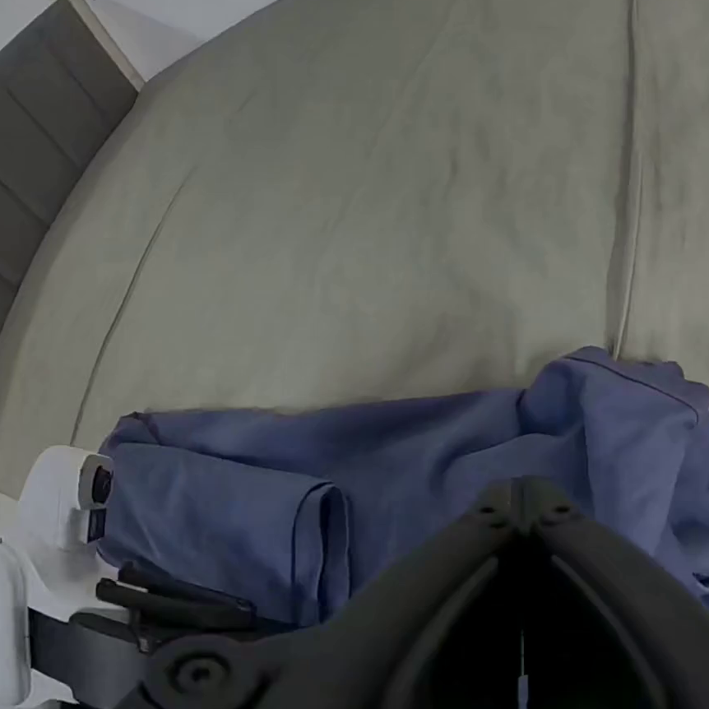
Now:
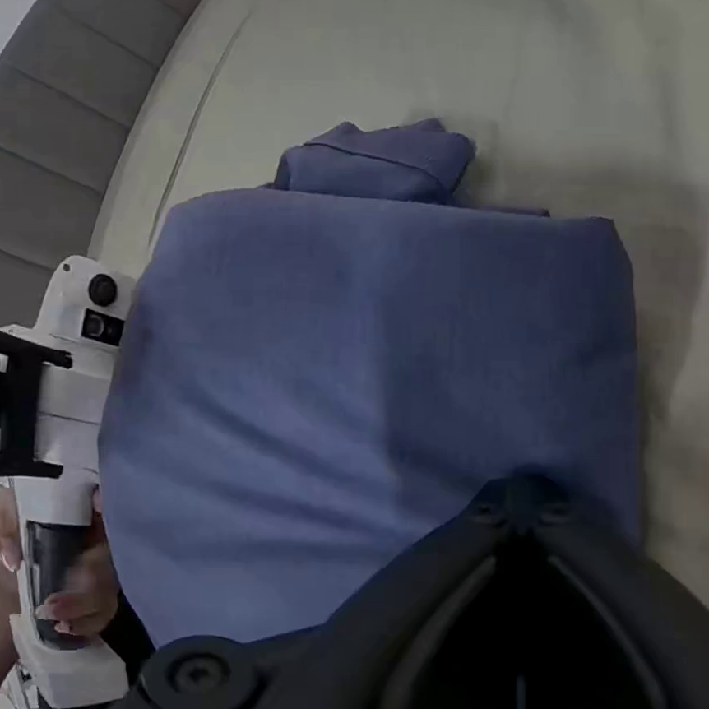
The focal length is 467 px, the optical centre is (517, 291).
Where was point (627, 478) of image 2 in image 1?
hidden
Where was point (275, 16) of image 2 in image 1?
[222, 189]
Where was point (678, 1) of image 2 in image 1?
[525, 289]
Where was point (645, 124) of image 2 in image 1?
[498, 373]
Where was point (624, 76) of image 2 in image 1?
[489, 339]
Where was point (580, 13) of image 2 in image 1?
[467, 287]
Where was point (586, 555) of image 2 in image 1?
on the gripper
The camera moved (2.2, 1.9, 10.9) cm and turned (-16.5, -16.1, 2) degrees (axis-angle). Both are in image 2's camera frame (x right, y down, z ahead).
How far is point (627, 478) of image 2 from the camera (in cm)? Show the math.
In image 1: hidden, so can't triangulate
Estimated depth ≈ 9.7 cm
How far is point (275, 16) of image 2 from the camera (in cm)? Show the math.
In image 1: (222, 189)
Lens distortion: too large to triangulate
Estimated depth ≈ 32.4 cm
